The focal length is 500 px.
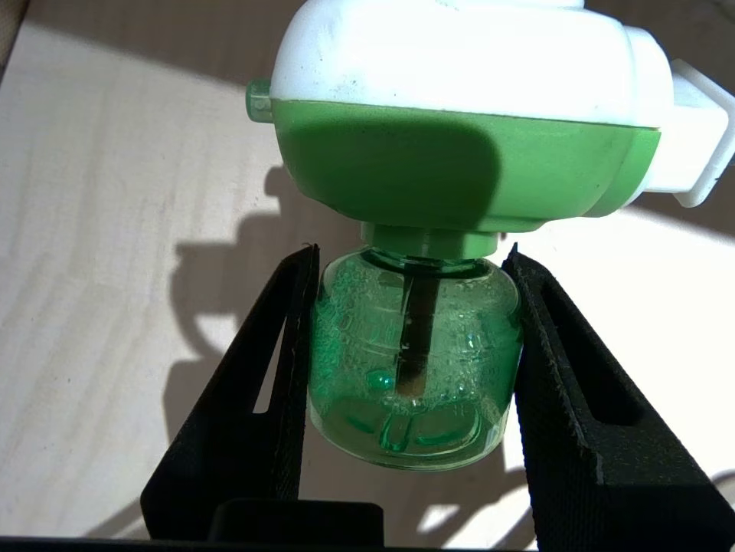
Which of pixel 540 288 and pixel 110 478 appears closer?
pixel 540 288

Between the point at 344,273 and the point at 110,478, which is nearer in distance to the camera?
the point at 344,273

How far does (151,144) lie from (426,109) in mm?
128

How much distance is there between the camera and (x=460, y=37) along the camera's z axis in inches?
3.25

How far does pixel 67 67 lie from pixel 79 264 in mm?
71

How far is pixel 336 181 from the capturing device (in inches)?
3.63

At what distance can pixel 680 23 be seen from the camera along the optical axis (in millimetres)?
198

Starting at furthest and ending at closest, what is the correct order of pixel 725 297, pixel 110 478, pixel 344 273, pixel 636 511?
pixel 725 297 > pixel 110 478 > pixel 344 273 > pixel 636 511

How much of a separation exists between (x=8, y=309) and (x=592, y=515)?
18.3cm

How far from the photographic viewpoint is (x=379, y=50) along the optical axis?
0.272 feet

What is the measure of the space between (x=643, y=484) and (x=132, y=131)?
18.0cm

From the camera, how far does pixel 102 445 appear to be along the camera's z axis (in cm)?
16.5

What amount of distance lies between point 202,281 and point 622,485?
143 millimetres

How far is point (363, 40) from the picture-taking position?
3.28 inches

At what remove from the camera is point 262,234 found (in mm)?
176

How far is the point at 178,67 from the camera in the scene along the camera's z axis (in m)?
0.179

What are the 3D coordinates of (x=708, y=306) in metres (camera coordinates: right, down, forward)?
(0.130, 0.012, 0.189)

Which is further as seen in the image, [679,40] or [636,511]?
[679,40]

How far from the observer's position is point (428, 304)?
0.102 m

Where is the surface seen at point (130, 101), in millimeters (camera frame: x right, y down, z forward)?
(-84, -62, 176)

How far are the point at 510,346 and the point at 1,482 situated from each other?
17.0 centimetres

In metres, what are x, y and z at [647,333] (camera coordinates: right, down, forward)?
(0.105, 0.022, 0.186)

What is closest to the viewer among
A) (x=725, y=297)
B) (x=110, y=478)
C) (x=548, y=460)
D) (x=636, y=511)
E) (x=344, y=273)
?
(x=636, y=511)
